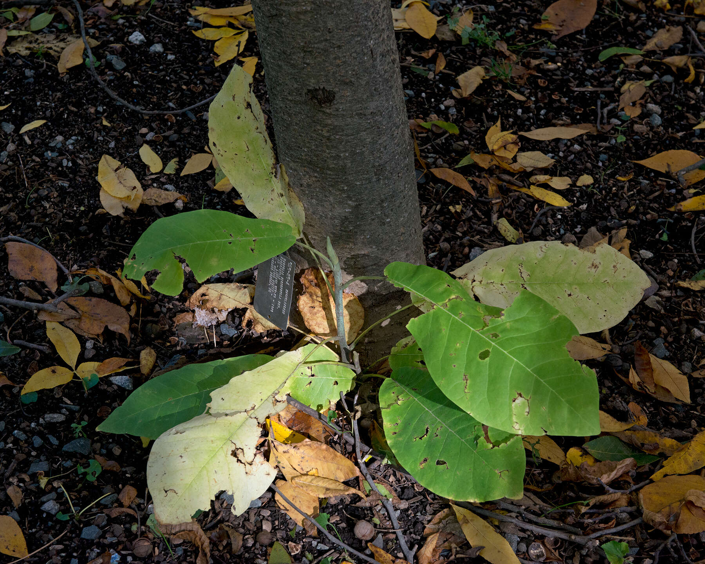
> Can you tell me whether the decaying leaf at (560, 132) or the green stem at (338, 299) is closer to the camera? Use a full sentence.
Looking at the decaying leaf at (560, 132) and the green stem at (338, 299), the camera sits closer to the green stem.
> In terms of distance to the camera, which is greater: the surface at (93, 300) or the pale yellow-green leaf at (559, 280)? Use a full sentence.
Of the surface at (93, 300) and the pale yellow-green leaf at (559, 280), the camera is farther from the surface at (93, 300).
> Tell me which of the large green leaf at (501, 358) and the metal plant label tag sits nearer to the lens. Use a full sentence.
The nearer to the camera, of the large green leaf at (501, 358) and the metal plant label tag, is the large green leaf.
